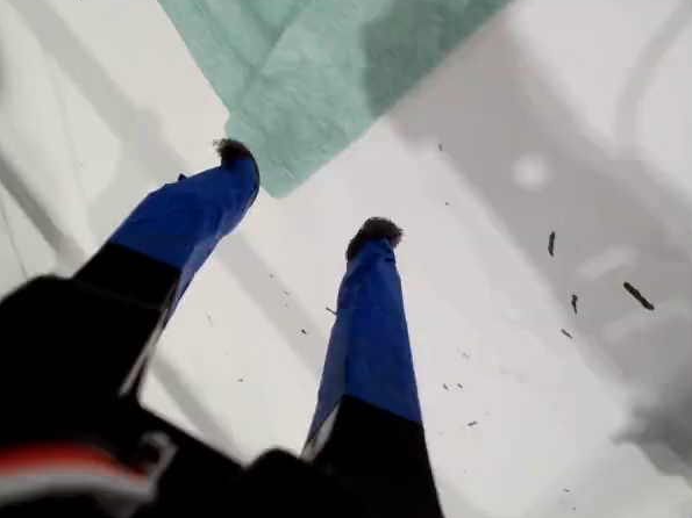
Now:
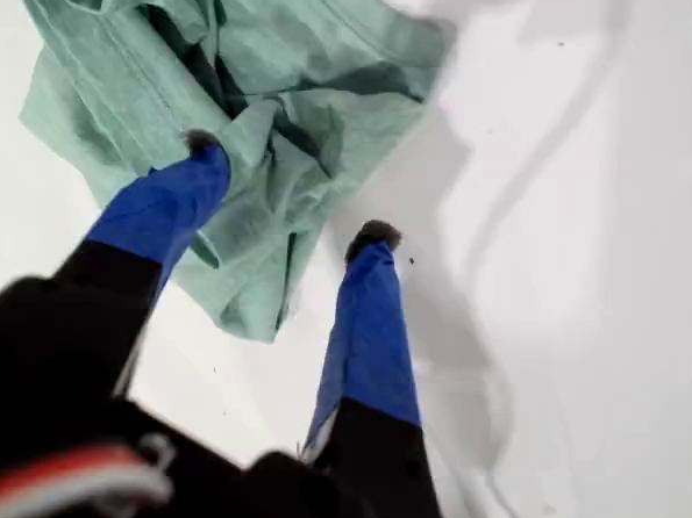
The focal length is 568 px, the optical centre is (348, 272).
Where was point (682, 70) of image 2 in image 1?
out of view
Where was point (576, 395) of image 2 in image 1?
out of view
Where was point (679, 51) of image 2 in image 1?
out of view
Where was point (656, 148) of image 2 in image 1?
out of view
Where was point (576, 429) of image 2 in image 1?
out of view
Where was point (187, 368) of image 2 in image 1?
[405, 155]
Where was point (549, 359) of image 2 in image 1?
out of view
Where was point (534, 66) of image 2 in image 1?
out of view
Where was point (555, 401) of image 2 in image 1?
out of view
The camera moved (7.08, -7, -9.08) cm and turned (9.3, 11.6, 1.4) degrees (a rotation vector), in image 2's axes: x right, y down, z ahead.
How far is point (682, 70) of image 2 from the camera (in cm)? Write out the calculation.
Same point in image 1: out of view, so can't triangulate
Estimated depth ≈ 18.7 cm
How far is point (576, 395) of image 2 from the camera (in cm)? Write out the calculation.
Same point in image 1: out of view, so can't triangulate
Estimated depth ≈ 24.6 cm
